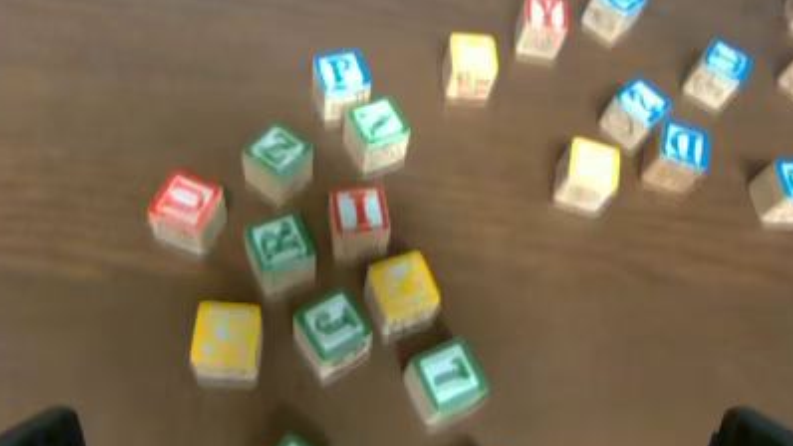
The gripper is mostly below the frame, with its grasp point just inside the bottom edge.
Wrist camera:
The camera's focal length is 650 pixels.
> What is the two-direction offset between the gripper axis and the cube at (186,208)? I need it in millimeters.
109 mm left and 75 mm down
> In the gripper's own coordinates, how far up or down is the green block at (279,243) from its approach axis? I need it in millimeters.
90 mm down
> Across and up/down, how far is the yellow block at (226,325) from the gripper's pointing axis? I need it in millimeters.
81 mm left and 114 mm down
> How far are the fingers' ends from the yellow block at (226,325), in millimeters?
234 mm
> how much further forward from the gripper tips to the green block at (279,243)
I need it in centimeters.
22.7 cm
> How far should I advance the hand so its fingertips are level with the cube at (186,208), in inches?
9.4 in
